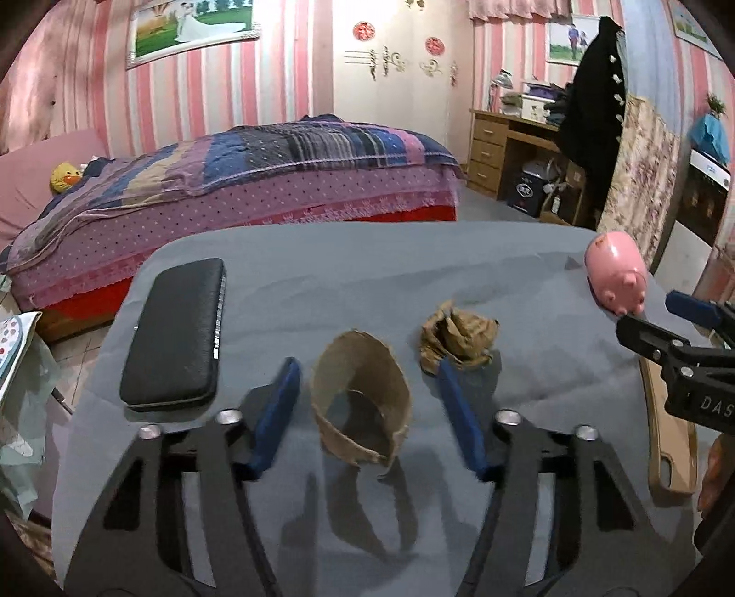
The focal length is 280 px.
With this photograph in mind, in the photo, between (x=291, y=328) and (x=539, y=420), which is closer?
(x=539, y=420)

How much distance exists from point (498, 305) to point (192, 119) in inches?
116.15

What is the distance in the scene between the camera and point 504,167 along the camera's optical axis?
76.67 inches

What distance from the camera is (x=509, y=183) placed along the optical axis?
2.027 m

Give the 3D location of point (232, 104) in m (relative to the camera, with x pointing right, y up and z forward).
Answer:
(-1.287, 1.783, 2.040)

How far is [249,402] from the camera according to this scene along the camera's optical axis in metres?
0.081

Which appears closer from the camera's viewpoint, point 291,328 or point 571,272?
point 291,328

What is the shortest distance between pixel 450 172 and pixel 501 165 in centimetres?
120.4

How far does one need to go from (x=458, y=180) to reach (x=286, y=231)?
1.072 metres

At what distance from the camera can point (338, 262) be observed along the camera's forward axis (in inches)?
10.45

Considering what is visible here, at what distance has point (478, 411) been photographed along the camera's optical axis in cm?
8.0

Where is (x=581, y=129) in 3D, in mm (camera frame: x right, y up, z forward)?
(1260, 956, 1097)

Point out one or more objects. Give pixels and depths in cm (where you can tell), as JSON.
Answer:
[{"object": "torn brown cardboard ring", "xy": [359, 404]}, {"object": "bed", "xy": [230, 184], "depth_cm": 79.8}, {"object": "pink pig mug", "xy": [618, 276]}, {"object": "black case", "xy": [177, 335], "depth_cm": 17.4}, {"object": "table", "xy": [368, 276], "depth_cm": 24.9}]

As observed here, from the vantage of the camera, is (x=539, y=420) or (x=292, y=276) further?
(x=292, y=276)

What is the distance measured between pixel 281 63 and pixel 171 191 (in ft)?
7.550

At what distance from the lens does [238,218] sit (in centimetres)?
87.3

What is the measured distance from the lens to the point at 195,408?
0.144 meters

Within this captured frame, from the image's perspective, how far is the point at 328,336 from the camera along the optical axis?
7.82 inches
